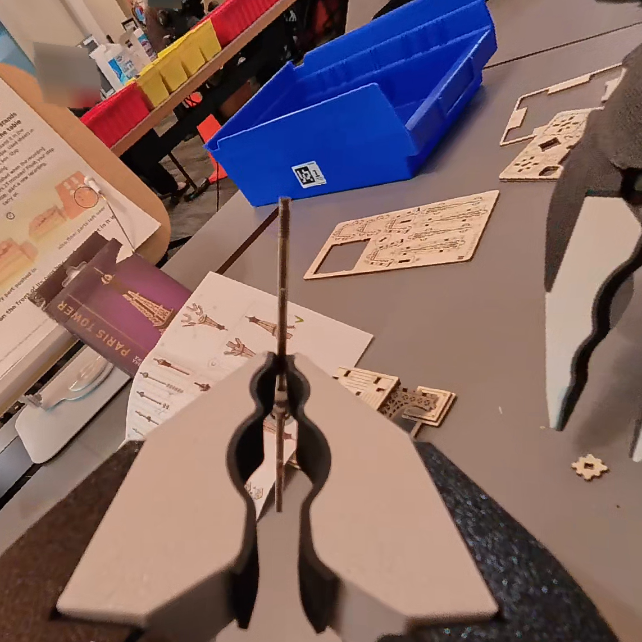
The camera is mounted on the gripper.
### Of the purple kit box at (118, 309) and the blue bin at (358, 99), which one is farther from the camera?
blue bin

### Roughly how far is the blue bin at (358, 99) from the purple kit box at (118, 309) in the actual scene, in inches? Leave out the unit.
11.8

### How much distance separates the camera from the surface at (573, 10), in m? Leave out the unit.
0.655

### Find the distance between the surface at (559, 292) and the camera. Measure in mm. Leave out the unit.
217

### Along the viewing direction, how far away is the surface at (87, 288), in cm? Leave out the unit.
40.1

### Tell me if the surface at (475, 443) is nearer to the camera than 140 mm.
no

